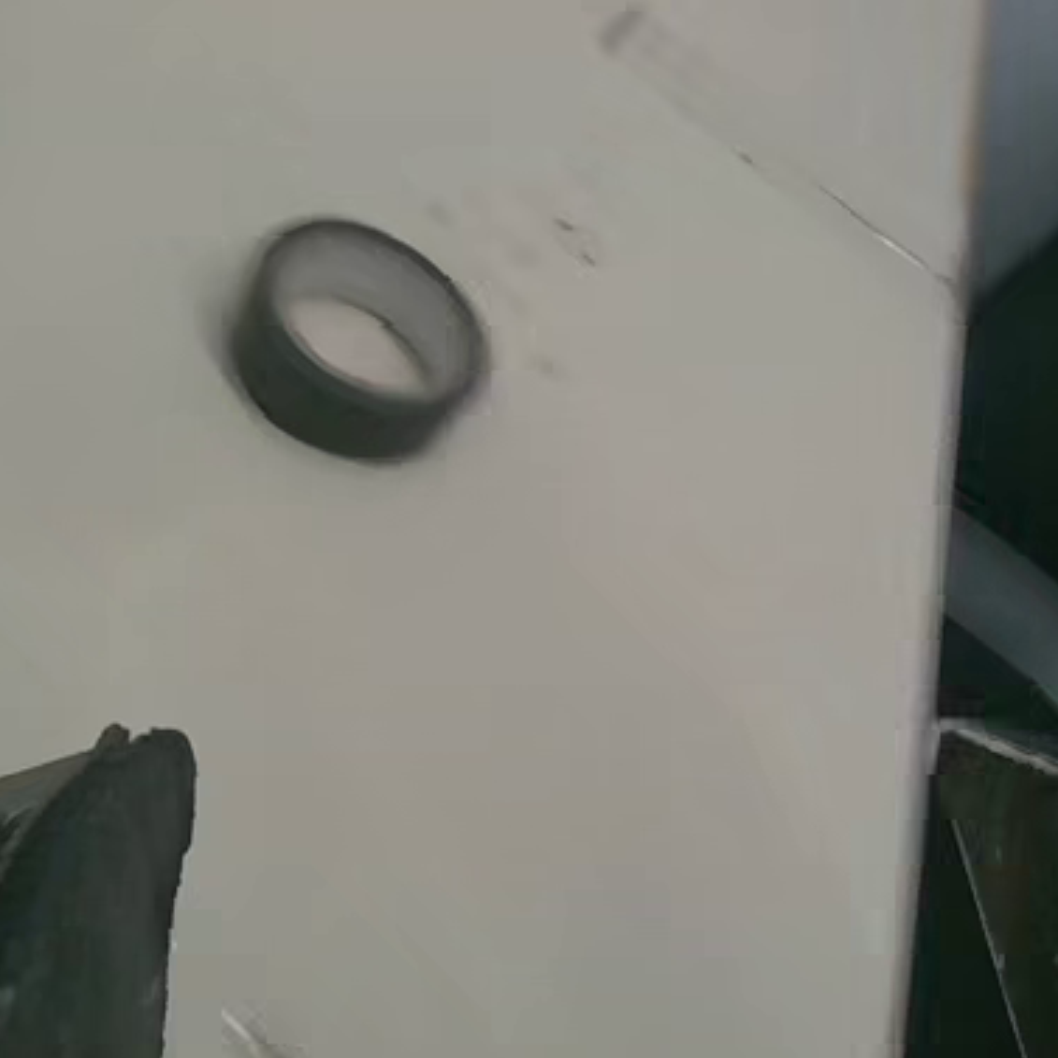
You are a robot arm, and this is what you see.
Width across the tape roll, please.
Width-wise, the tape roll comes in at 4.8 cm.
